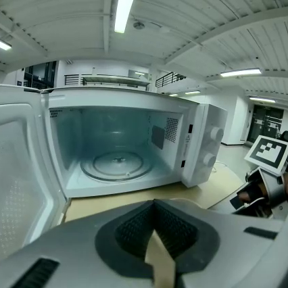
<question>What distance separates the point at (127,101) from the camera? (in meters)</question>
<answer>0.186</answer>
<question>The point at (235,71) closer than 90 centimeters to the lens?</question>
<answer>No.</answer>
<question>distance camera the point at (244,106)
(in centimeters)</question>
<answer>352.5</answer>
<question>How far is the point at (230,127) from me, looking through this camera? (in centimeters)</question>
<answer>371.2</answer>
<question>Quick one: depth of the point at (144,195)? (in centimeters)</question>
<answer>26.8</answer>
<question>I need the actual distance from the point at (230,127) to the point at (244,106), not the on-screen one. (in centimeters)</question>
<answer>152.5</answer>
